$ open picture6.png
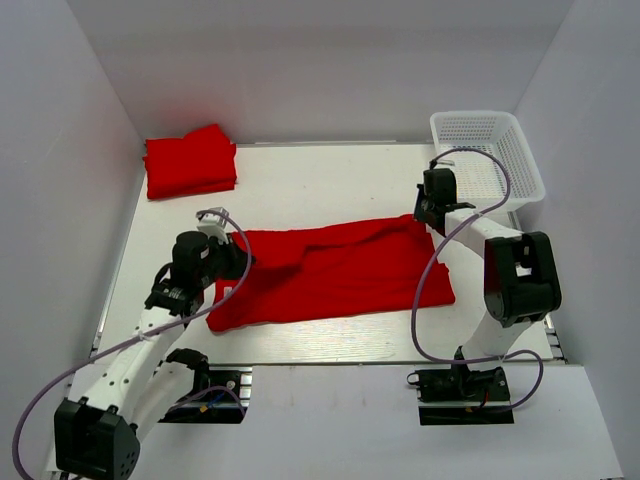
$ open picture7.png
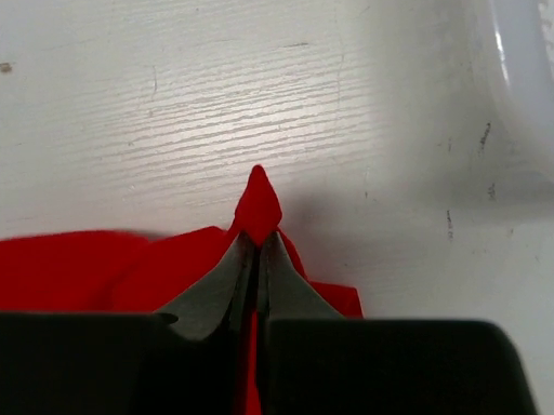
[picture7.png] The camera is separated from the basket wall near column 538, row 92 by nineteen centimetres.
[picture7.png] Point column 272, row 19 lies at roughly twenty centimetres from the camera.
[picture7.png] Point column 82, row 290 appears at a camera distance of twenty centimetres.
